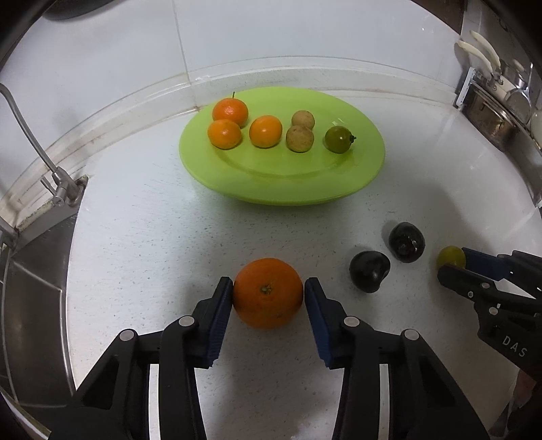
Q: delta depth the point at (x=168, y=118) vs the point at (x=266, y=343)?
A: 14.0 cm more distance.
Q: Is the point at (x=289, y=159) out past 27 cm from the camera? Answer yes or no.
A: no
Q: Check which of the point at (x=399, y=137) and the point at (x=419, y=226) is farther from the camera.
A: The point at (x=399, y=137), I'd say.
Q: What is the distance between the camera and the point at (x=241, y=206)?
A: That's 16.7 cm.
